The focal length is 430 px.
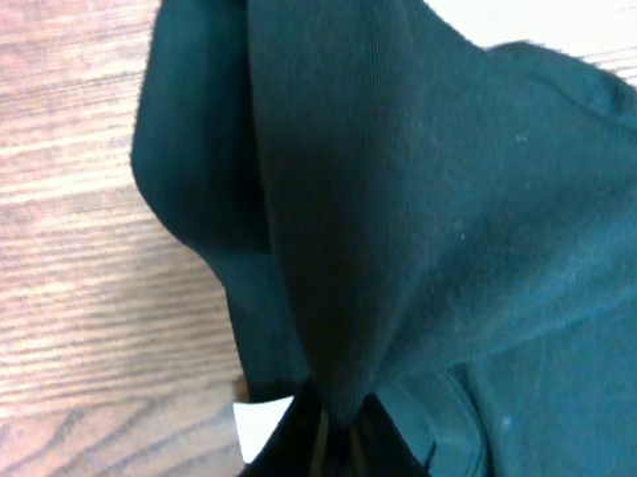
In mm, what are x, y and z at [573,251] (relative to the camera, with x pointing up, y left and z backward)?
(-5, -104, -170)

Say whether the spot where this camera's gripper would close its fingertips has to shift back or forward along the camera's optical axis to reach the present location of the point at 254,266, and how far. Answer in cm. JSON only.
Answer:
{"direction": "forward", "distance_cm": 8.1}

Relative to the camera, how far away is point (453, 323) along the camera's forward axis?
174 millimetres

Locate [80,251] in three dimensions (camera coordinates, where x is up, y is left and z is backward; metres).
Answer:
(-0.005, 0.096, -0.179)

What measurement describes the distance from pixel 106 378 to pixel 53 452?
42 millimetres

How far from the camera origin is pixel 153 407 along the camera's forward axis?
18.7 cm

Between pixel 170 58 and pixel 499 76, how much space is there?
0.13 m

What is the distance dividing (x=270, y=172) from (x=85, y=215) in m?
0.08

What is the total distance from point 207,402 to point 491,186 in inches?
5.95

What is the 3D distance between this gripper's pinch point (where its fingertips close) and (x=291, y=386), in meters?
0.09

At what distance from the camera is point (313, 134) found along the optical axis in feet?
0.57

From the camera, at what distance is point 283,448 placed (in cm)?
6.1

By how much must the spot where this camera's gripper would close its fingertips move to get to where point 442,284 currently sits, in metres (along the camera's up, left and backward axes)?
(0.015, -0.048, -0.081)

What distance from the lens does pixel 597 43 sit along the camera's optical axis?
0.17 m

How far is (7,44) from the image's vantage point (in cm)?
16.8

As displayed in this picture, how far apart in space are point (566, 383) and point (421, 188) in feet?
0.35

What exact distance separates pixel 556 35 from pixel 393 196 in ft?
0.30

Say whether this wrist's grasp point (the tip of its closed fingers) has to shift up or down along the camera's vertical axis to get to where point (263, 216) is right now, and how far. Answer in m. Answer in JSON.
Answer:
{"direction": "up", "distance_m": 0.043}

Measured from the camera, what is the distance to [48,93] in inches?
6.70

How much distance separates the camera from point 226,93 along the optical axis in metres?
0.17

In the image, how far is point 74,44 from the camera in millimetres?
168

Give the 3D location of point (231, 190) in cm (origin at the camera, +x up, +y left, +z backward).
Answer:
(1.9, 3.4, -17.4)
